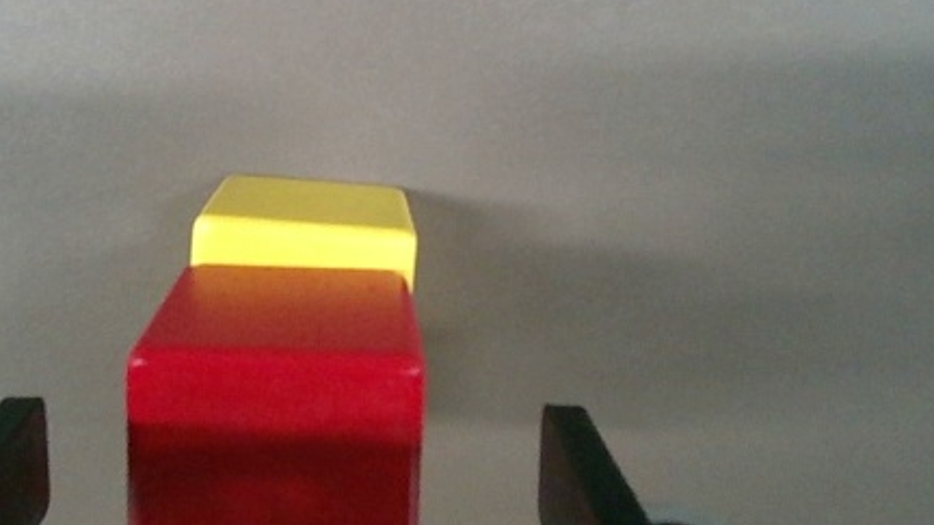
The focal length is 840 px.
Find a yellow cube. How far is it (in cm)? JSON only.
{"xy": [303, 223], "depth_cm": 19.0}
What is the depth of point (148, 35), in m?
0.232
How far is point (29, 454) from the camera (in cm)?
14.3
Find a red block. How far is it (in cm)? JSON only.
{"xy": [277, 441], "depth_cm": 14.4}
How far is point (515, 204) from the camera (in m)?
0.236
